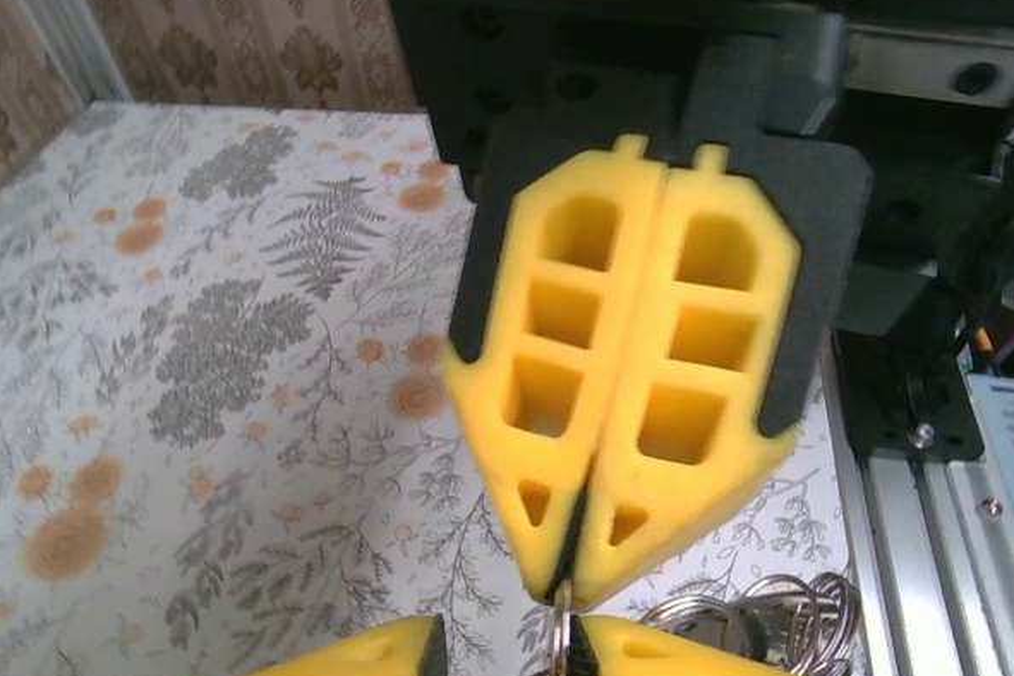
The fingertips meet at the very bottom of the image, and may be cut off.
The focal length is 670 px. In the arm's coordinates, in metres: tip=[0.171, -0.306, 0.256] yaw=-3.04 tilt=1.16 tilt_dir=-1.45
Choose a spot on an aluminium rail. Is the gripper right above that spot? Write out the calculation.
Aluminium rail: at (949, 555)
Spot straight below the gripper: below the image
Offset right in the image ≈ 0.220 m
Offset up in the image ≈ 0.128 m
Image right, in the arm's axes = (cos(yaw), sin(yaw)) = (cos(-3.04), sin(-3.04)) = (-0.995, -0.101)
Image up, in the arm's axes = (-sin(yaw), cos(yaw)) = (0.101, -0.995)
Move = offset right · image right + offset up · image up = 0.220 · (-0.995, -0.101) + 0.128 · (0.101, -0.995) = (-0.206, -0.150) m
Target = tip + move = (0.171, -0.306) + (-0.206, -0.150) = (-0.035, -0.456) m
Length of the move = √((-0.206)² + (-0.150)²) = 0.255 m
Lined up (within 0.02 m)? 0.255 ≥ 0.02, so no
